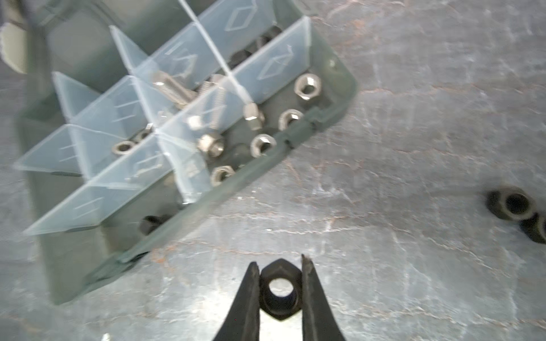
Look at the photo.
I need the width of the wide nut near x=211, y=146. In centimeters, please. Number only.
2.4
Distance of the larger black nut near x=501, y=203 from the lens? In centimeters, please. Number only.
14.1
